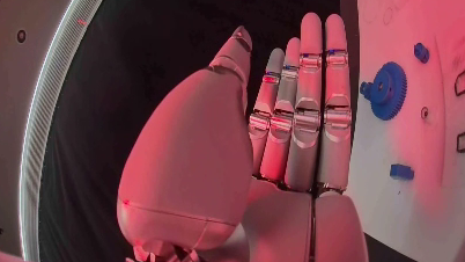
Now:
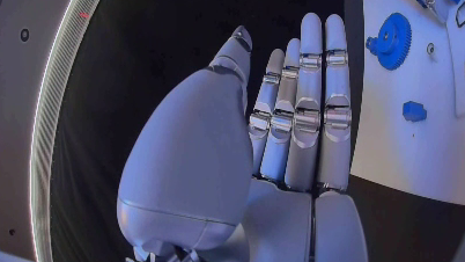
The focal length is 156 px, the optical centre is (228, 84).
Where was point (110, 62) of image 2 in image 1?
[105, 73]
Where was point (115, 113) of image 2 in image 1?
[107, 125]
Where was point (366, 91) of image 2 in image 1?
[357, 133]
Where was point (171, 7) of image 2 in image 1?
[168, 24]
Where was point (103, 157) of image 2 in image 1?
[94, 168]
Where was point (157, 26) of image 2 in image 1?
[154, 41]
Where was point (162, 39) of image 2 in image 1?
[157, 56]
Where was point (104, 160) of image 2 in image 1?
[95, 172]
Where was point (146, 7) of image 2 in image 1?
[143, 21]
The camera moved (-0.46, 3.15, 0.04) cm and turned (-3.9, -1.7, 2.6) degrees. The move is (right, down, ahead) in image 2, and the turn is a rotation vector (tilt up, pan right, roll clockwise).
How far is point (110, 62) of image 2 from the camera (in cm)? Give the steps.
Match in image 1: (105, 73)
Lens distortion: too large to triangulate
Estimated depth: about 70.8 cm
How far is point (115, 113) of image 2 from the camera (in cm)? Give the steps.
Match in image 1: (107, 125)
Lens distortion: too large to triangulate
Estimated depth: about 63.0 cm
